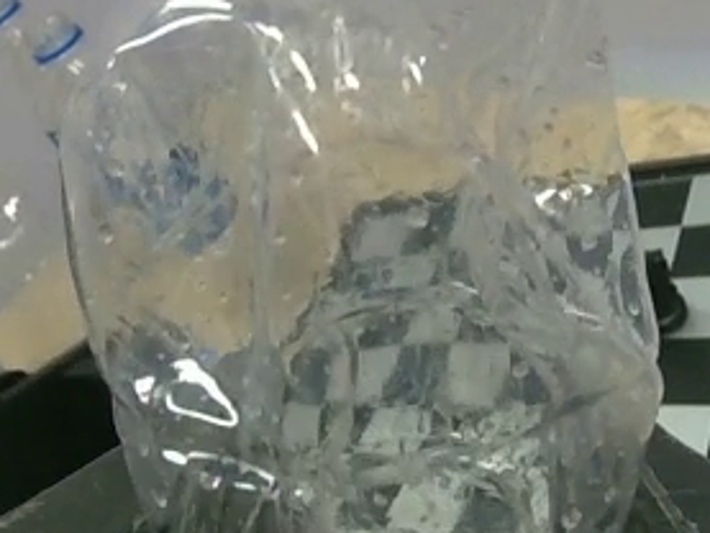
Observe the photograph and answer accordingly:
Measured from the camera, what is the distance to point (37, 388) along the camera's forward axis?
0.181 m

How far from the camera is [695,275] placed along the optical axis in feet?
1.530

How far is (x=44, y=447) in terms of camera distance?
0.182m

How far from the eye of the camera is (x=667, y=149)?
571 millimetres

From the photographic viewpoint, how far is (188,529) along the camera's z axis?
87 mm

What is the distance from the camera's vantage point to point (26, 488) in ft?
0.589

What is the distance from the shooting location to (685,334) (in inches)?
17.56

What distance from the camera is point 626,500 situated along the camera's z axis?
3.59 inches
